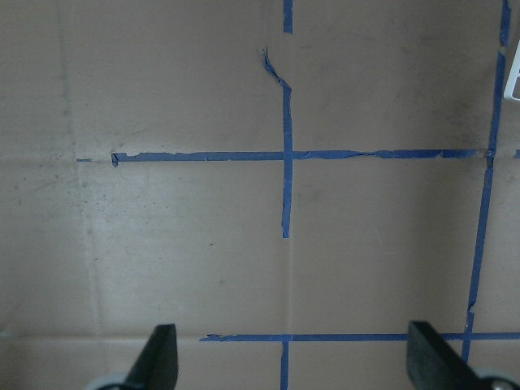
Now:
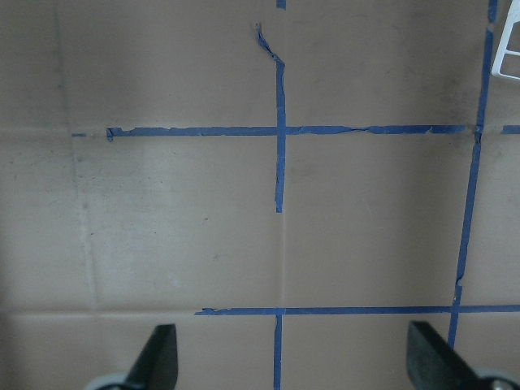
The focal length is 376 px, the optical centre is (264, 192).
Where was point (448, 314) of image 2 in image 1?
[460, 341]
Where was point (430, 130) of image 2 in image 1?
[440, 154]
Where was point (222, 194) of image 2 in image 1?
[228, 219]
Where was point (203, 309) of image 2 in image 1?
[208, 336]
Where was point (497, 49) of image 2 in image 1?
[509, 73]
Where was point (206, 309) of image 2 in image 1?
[211, 335]
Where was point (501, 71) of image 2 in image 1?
[514, 95]
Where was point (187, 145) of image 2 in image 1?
[192, 170]
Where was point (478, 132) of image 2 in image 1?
[491, 157]
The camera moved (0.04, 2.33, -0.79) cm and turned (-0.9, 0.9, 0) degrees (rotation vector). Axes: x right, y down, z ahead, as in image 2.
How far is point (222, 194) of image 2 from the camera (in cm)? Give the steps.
In image 1: (228, 219)
Lens distortion: small
Without the rotation = (228, 219) rotated by (0.9, -0.9, 0) degrees = (222, 213)
Shift in y = 213 - 194 = 19 px
Pixels from centre = 213 - 192 = 21 px
Depth = (focal length · move down - pixels from centre · move ahead) / shift = (376 · 2.33 - 21 · (-0.79)) / 19 = (876.08 - (-16.59)) / 19 = 892.67 / 19 = 47.0 cm
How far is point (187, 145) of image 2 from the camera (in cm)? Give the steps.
In image 1: (192, 170)
Lens distortion: small
Without the rotation = (192, 170) rotated by (0.9, -0.9, 0) degrees = (186, 164)
Shift in y = 164 - 145 = 19 px
Pixels from centre = 164 - 192 = -28 px
Depth = (focal length · move down - pixels from centre · move ahead) / shift = (376 · 2.33 - (-28) · (-0.79)) / 19 = (876.08 - 22.12) / 19 = 853.96 / 19 = 44.9 cm
